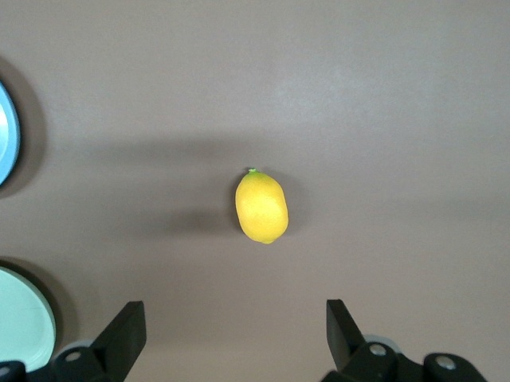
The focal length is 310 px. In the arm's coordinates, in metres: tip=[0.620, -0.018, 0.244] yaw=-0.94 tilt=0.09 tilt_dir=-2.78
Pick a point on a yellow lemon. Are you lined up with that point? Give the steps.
Yellow lemon: at (260, 208)
Going straight down, the gripper lands at: (249, 211)
Offset right in the picture ≈ 0.013 m
Offset up in the picture ≈ 0.004 m
Picture right, in the arm's axes = (cos(yaw), sin(yaw)) = (cos(-0.94), sin(-0.94)) = (0.590, -0.808)
Picture up, in the arm's axes = (-sin(yaw), cos(yaw)) = (0.808, 0.590)
Move = offset right · picture right + offset up · picture up = 0.013 · (0.590, -0.808) + 0.004 · (0.808, 0.590) = (0.011, -0.008) m
Goal = tip + move = (0.620, -0.018) + (0.011, -0.008) = (0.631, -0.026) m
Distance to move = √(0.011² + (-0.008)²) = 0.014 m
Lined up (within 0.02 m)? 0.014 < 0.02, so yes
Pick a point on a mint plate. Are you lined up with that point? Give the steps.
Mint plate: at (23, 326)
Going straight down, the gripper lands at: (249, 211)
Offset right in the picture ≈ -0.328 m
Offset up in the picture ≈ -0.184 m
Picture right, in the arm's axes = (cos(yaw), sin(yaw)) = (cos(-0.94), sin(-0.94)) = (0.590, -0.808)
Picture up, in the arm's axes = (-sin(yaw), cos(yaw)) = (0.808, 0.590)
Move = offset right · picture right + offset up · picture up = -0.328 · (0.590, -0.808) + (-0.184) · (0.808, 0.590) = (-0.342, 0.156) m
Goal = tip + move = (0.620, -0.018) + (-0.342, 0.156) = (0.278, 0.138) m
Distance to move = √((-0.342)² + 0.156²) = 0.376 m
Lined up (within 0.02 m)? 0.376 ≥ 0.02, so no
